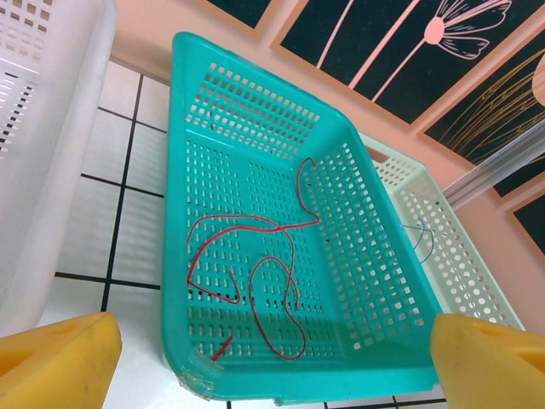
Question: You're looking through the wrist camera. How would you move to aim straight at the white basket at pixel (55, 42)? Report lengths in metres. A rough figure will do.
Answer: left 0.21 meters, up 0.07 meters

Question: From the tips of the fingers, how far forward along the approach axis is the teal basket at pixel (244, 128)? Report lengths in metres. A rough figure will do.
Answer: roughly 0.37 meters

Question: how far left or right do the fingers have to go to be in line with the teal basket at pixel (244, 128)
Report lengths in metres. A rough figure will do.
Answer: left 0.04 meters

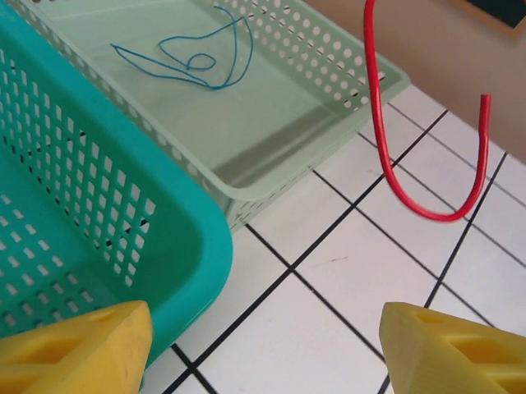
Question: From the tips of the fingers, how far forward along the approach axis is the pale green basket at pixel (247, 139)? Report lengths in metres. A rough figure will do.
Answer: roughly 0.24 meters

Question: how far left or right do the fingers have to go to be in line with the teal basket at pixel (107, 226)
Report lengths in metres. A rough figure will do.
Answer: left 0.09 meters

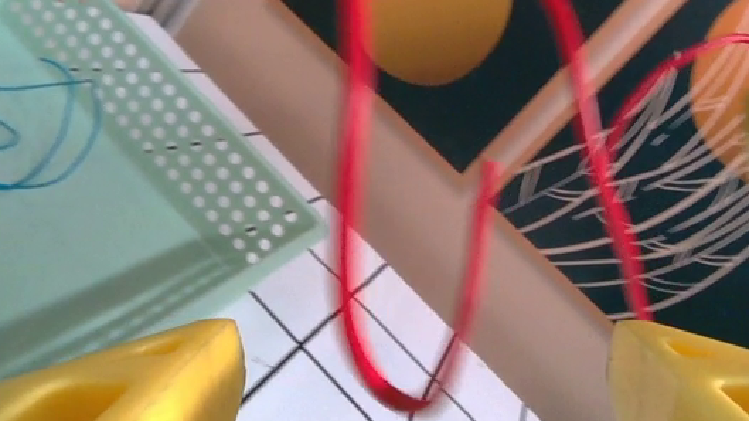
Question: From the tips of the fingers, how far forward along the approach axis is the teal basket at pixel (173, 217)? Report lengths in metres. A rough figure will do.
Answer: roughly 0.28 meters

Question: how far left or right do the fingers have to go to be in line with the teal basket at pixel (173, 217)
Report lengths in metres. A rough figure will do.
Answer: left 0.18 meters

